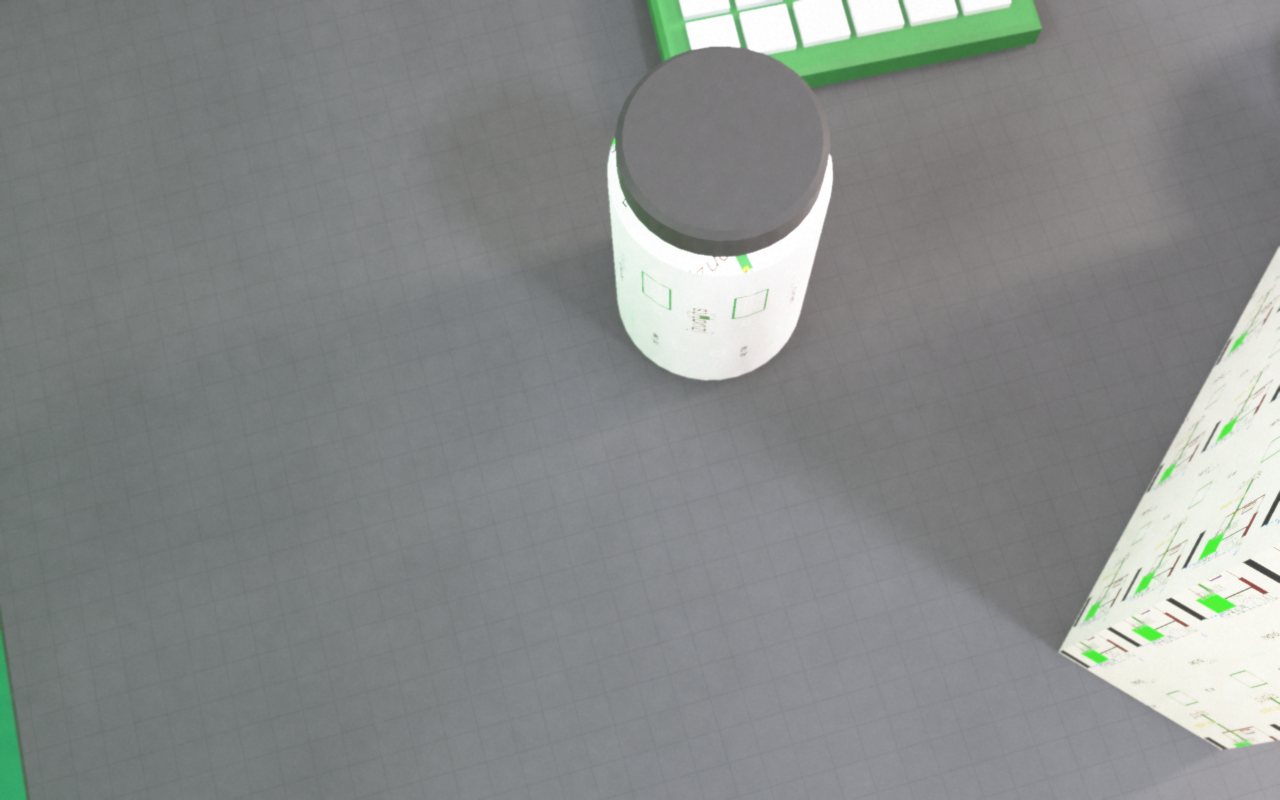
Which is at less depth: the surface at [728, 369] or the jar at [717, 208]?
jar at [717, 208]

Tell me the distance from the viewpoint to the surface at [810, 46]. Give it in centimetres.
50.9

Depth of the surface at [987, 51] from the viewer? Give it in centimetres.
52.0

